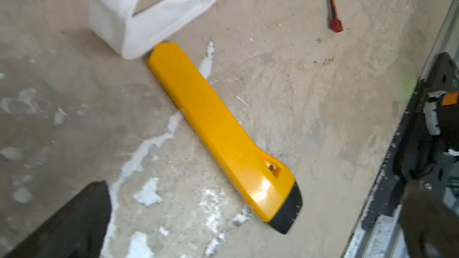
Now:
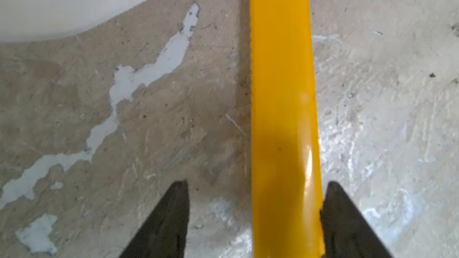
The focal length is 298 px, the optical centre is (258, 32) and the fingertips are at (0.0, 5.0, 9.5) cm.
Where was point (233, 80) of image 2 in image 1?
[237, 78]
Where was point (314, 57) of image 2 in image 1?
[269, 60]
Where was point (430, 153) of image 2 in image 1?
[322, 97]
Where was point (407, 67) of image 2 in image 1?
[305, 59]
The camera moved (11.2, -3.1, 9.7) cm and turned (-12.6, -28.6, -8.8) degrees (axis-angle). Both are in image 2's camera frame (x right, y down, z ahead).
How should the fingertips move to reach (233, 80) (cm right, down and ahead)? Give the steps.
Same point in image 1: (237, 78)
Lens distortion: small
With the camera's turn undone = (237, 78) rotated by (12.6, 28.6, 8.8) degrees = (391, 20)
Disparity in x = 391 − 233 = 158 px
Pixels from centre = 391 − 258 = 133 px
Depth = (focal length × move right − pixels from centre × move ahead) ÷ disparity = (298 × 11.2 − 133 × 9.7) ÷ 158 = (3337.6 − 1290.1) ÷ 158 = 2047.5 ÷ 158 = 13.0 cm
Right of the camera = (x − centre x) × depth ÷ focal length = (233 − 258) × 13.0 ÷ 298 = -1.1 cm
Down from the camera = (y − centre y) × depth ÷ focal length = (80 − 32) × 13.0 ÷ 298 = 2.1 cm
Offset = (right, down, depth) − fingertips = (-1.1, 2.1, 13.0) − (0.0, 5.0, 9.5) = (-1.1, -2.9, 3.5) cm
Would the fingertips close on that exact spot? no
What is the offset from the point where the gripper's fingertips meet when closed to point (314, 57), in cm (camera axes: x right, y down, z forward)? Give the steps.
Same point in image 1: (269, 60)
Lens distortion: small
With the camera's turn undone = (269, 60) rotated by (12.6, 28.6, 8.8) degrees = (435, 7)
Disparity in x = 435 − 314 = 121 px
Pixels from centre = 435 − 258 = 177 px
Depth = (focal length × move right − pixels from centre × move ahead) ÷ disparity = (298 × 11.2 − 177 × 9.7) ÷ 121 = (3337.6 − 1716.9) ÷ 121 = 1620.7 ÷ 121 = 13.4 cm
Right of the camera = (x − centre x) × depth ÷ focal length = (314 − 258) × 13.4 ÷ 298 = 2.5 cm
Down from the camera = (y − centre y) × depth ÷ focal length = (57 − 32) × 13.4 ÷ 298 = 1.1 cm
Offset = (right, down, depth) − fingertips = (2.5, 1.1, 13.4) − (0.0, 5.0, 9.5) = (2.5, -3.9, 3.9) cm
Would the fingertips close on that exact spot? no
